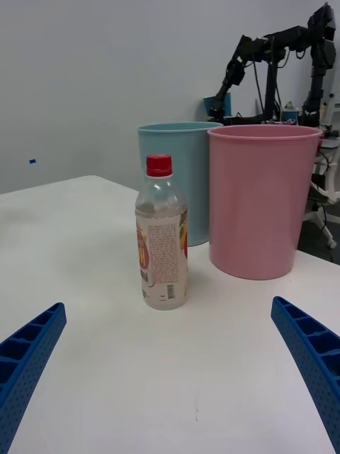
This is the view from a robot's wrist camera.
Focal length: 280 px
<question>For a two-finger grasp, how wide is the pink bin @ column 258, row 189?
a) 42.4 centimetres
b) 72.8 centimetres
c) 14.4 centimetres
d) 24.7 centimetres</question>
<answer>c)</answer>
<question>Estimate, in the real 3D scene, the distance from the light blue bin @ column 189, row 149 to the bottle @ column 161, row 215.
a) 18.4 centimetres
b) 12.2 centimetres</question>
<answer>a)</answer>
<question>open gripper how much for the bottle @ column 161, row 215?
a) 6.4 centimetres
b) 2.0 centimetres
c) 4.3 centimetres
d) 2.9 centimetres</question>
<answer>a)</answer>
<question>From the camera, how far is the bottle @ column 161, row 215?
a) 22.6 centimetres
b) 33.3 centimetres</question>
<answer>b)</answer>
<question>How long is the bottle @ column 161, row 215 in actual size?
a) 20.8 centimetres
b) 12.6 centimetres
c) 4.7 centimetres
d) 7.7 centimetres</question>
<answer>a)</answer>
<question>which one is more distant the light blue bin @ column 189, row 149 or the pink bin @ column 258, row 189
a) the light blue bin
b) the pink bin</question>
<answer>a)</answer>
